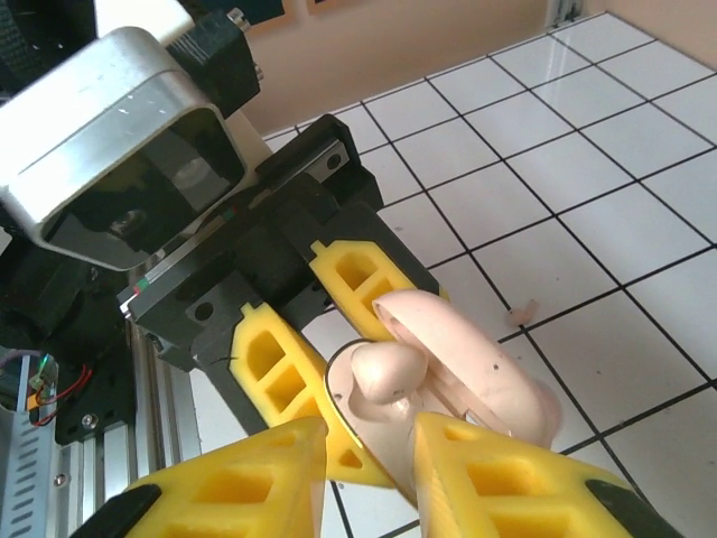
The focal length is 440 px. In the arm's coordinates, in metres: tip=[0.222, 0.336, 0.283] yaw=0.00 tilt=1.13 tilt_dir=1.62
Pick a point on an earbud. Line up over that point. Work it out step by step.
Earbud: at (389, 369)
Where the gripper would land: (376, 459)
Error right in the image ≈ 0.005 m
Error up in the image ≈ 0.016 m
Image right, in the arm's axes = (cos(yaw), sin(yaw)) = (cos(0.00), sin(0.00)) = (1.000, 0.000)
Image up, in the arm's axes = (-sin(yaw), cos(yaw)) = (0.000, 1.000)
Move = error right × image right + error up × image up = 0.005 × (1.000, 0.000) + 0.016 × (0.000, 1.000) = (0.005, 0.016) m
Goal = tip + move = (0.222, 0.336) + (0.005, 0.016) = (0.227, 0.352) m
Length of the move = √(0.005² + 0.016²) = 0.017 m
Already lined up (within 0.02 m)? 0.017 < 0.02, so yes
